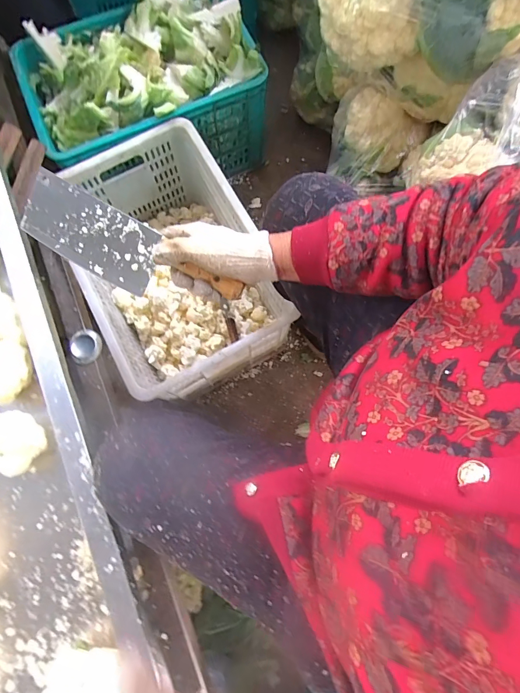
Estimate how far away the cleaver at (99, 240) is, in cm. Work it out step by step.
Edges: (27, 199), (154, 270)
Real span ≈ 18.8 cm
Span in pixels = √((154 − 27)² + (270 − 199)²) = 145 px
Focal length ≈ 360 px
Depth = focal length × real span ÷ span in pixels = 360 × 18.8 ÷ 145 = 46.7 cm
